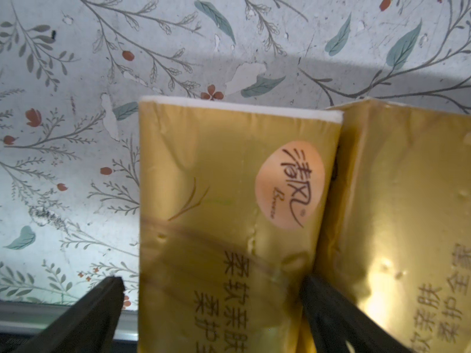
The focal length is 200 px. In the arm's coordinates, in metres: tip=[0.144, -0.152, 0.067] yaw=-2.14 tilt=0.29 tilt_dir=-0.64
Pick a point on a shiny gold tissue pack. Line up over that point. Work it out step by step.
Shiny gold tissue pack: pixel (411, 227)
Spot straight below the gripper: (218, 286)
Error right in the image ~ 0.076 m
Error up in the image ~ 0.033 m
Image right, in the arm's axes = (cos(yaw), sin(yaw)) = (cos(-2.14), sin(-2.14)) = (-0.539, -0.842)
Image up, in the arm's axes = (-sin(yaw), cos(yaw)) = (0.842, -0.539)
Move = error right * image right + error up * image up = 0.076 * (-0.539, -0.842) + 0.033 * (0.842, -0.539) = (-0.013, -0.082) m
Target = tip + move = (0.144, -0.152) + (-0.013, -0.082) = (0.131, -0.234) m
Length of the move = sqrt((-0.013)**2 + (-0.082)**2) = 0.083 m
Lined up to begin with (within 0.02 m)? 0.083 >= 0.02, so no
